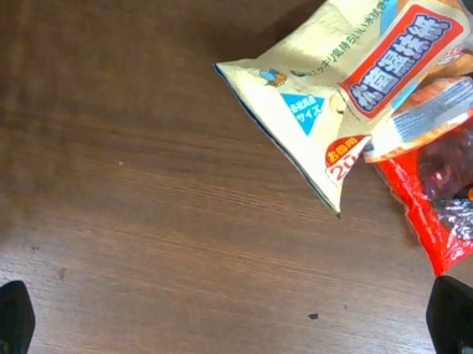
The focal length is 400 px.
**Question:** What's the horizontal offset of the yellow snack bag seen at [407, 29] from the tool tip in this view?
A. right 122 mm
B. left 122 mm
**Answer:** A.

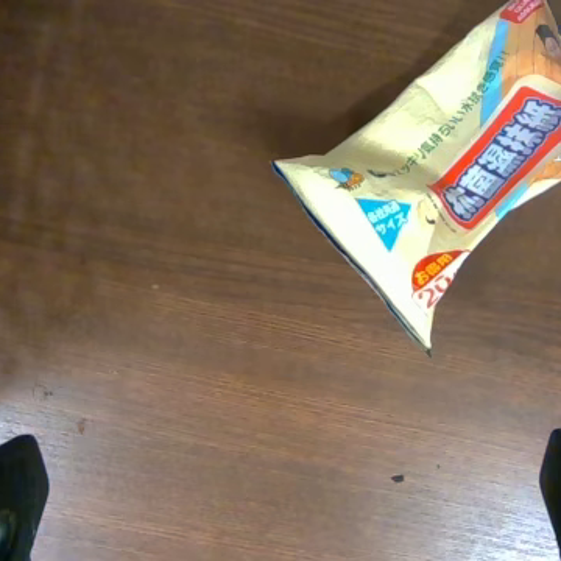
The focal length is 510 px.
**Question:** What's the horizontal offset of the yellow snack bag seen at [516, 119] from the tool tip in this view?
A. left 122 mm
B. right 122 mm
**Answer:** B.

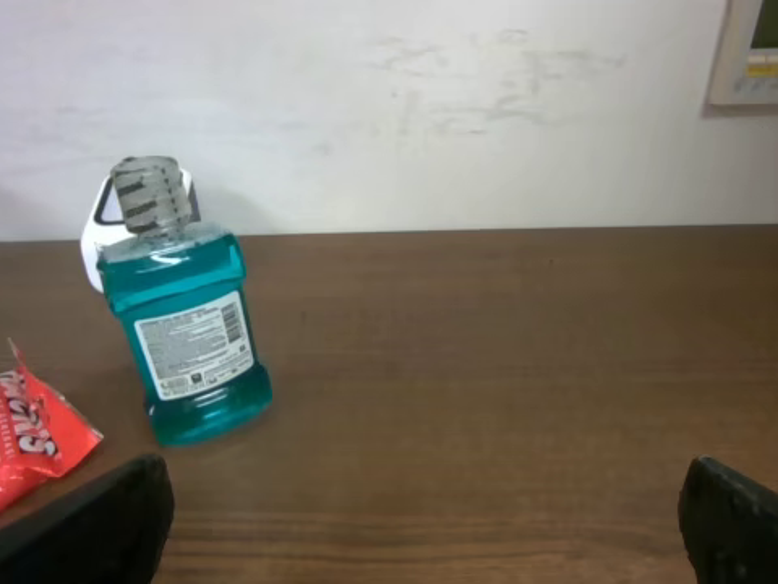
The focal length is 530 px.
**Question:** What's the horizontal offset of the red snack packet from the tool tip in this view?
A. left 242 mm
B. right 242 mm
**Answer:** A.

